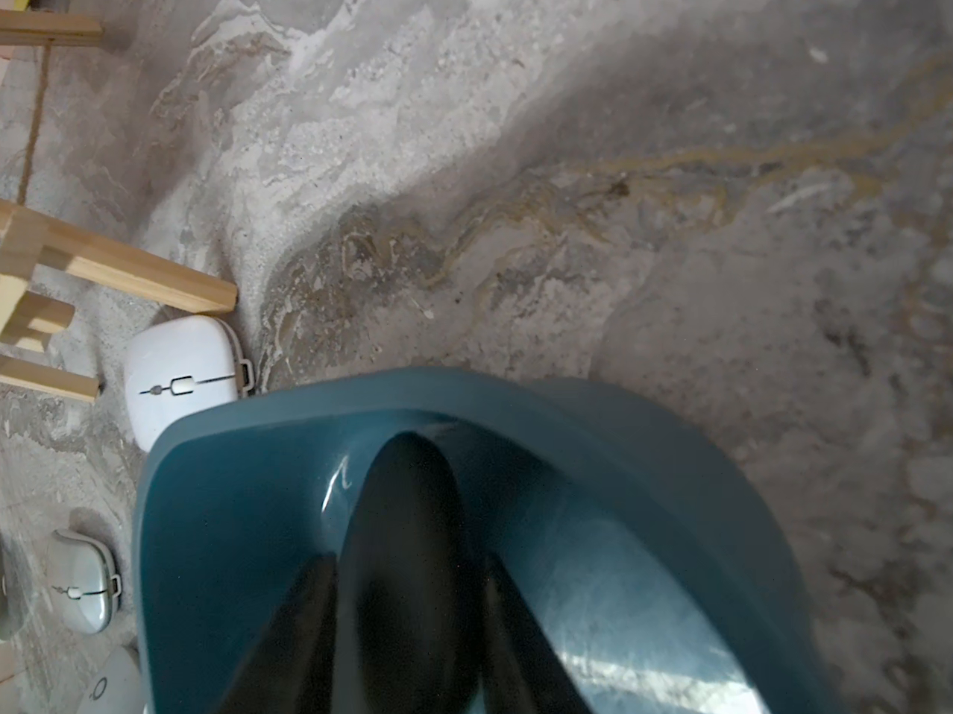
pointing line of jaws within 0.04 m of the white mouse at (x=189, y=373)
no
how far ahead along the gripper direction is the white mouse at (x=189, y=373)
11.7 cm.
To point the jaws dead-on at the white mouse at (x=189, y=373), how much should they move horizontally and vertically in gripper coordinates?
Move 9.5 cm left and 3.8 cm down.
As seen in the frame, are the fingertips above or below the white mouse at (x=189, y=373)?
In the frame, the fingertips are below the white mouse at (x=189, y=373).
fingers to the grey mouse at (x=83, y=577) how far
35.6 cm from the fingertips.
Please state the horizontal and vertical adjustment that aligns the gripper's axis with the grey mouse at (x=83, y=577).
The gripper should go 22.2 cm left and 22.7 cm down.
